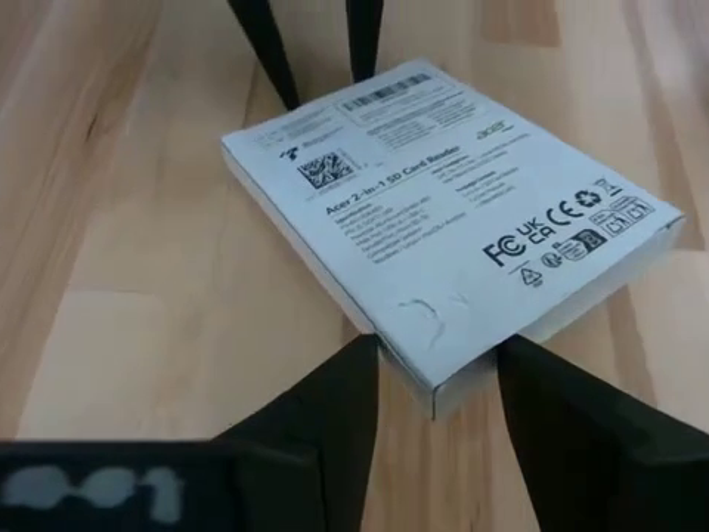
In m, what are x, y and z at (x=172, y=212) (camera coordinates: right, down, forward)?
(-0.065, -0.019, 0.178)

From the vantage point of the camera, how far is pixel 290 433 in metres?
0.063

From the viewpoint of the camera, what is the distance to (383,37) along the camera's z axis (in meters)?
0.221

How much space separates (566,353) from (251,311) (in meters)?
0.106

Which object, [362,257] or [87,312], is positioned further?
[87,312]

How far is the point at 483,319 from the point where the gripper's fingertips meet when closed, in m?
0.012

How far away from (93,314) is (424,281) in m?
0.109

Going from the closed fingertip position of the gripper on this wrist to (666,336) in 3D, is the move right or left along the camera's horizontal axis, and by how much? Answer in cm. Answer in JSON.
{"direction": "right", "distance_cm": 8.9}

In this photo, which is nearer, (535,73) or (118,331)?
(118,331)

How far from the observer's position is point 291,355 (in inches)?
6.07

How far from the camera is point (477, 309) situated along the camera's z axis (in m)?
0.111

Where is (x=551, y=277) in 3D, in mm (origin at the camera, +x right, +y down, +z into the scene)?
(49, 3, 114)

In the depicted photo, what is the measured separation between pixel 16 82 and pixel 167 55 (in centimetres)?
5.8

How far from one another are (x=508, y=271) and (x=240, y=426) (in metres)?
0.077

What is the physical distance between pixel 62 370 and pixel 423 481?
113mm

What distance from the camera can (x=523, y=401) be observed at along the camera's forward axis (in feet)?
0.285

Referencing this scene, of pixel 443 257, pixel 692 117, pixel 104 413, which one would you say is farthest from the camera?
pixel 692 117

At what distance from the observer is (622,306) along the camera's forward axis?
0.162m

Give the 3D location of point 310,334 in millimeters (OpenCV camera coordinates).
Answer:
(-14, 22, 157)

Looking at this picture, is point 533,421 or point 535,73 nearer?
point 533,421

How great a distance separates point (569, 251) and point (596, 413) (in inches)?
2.49

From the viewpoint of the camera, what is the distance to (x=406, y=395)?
0.148 m

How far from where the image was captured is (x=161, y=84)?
0.207m

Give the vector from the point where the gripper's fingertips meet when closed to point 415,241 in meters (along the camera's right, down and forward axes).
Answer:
(-0.004, -0.027, 0.020)

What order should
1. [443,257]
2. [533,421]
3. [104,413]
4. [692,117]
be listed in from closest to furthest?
[533,421]
[443,257]
[104,413]
[692,117]

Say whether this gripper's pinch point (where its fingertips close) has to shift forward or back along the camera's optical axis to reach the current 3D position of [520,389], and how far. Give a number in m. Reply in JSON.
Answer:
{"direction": "back", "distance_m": 0.019}

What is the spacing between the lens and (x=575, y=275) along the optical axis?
0.373ft
